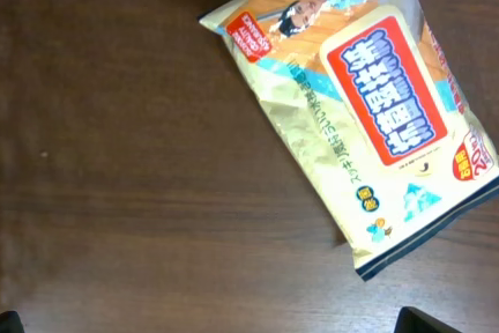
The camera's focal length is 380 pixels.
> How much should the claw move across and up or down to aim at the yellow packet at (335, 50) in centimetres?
7.7 centimeters right, then 5.2 centimeters up
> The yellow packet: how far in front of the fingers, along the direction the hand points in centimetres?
17.9 centimeters
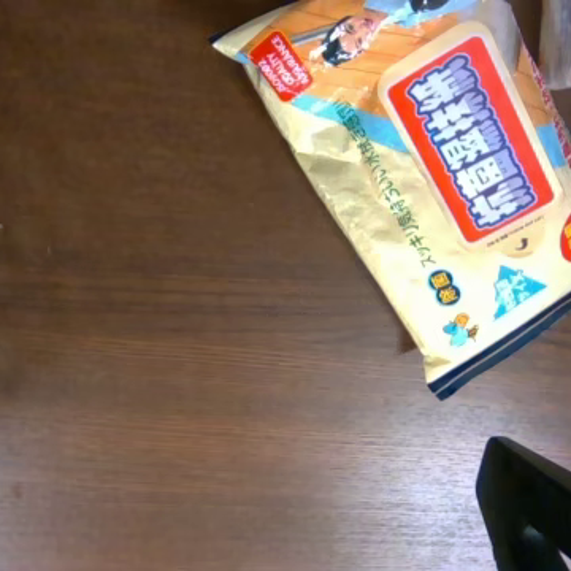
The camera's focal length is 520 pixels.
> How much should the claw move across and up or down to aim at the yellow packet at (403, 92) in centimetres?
7.9 centimeters right, then 4.9 centimeters up
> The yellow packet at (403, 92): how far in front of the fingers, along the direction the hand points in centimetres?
17.8 centimeters
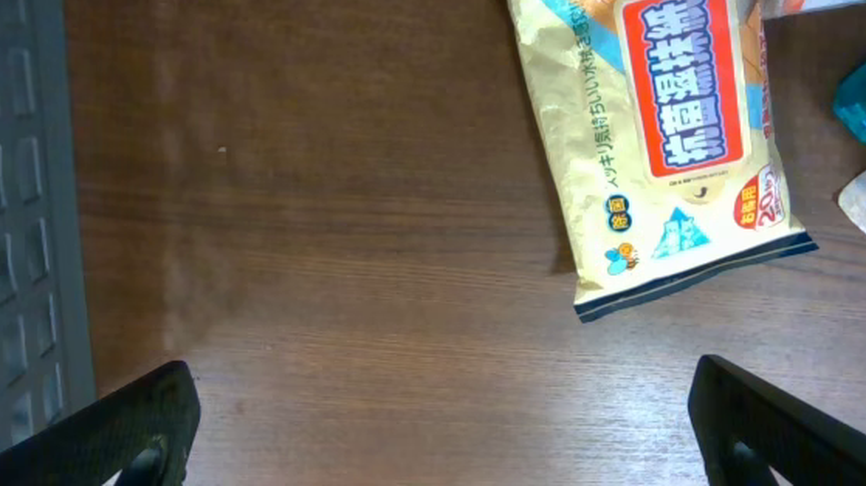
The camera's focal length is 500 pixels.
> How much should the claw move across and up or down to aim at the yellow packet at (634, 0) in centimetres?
8.8 centimeters right, then 5.7 centimeters up
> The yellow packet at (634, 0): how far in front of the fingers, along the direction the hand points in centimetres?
18.0 centimeters
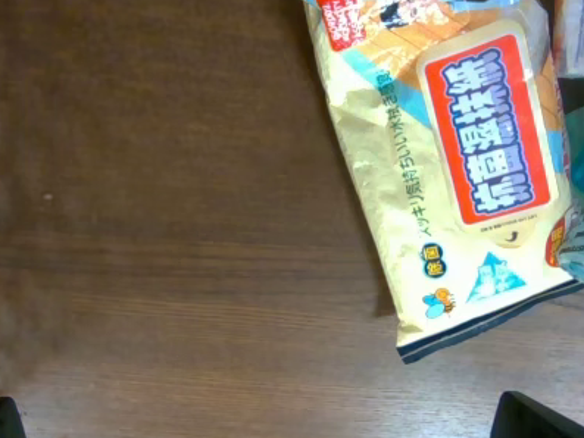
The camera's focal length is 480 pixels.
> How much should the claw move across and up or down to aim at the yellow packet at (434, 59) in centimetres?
8.6 centimeters right, then 5.5 centimeters up
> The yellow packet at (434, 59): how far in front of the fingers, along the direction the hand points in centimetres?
18.2 centimeters
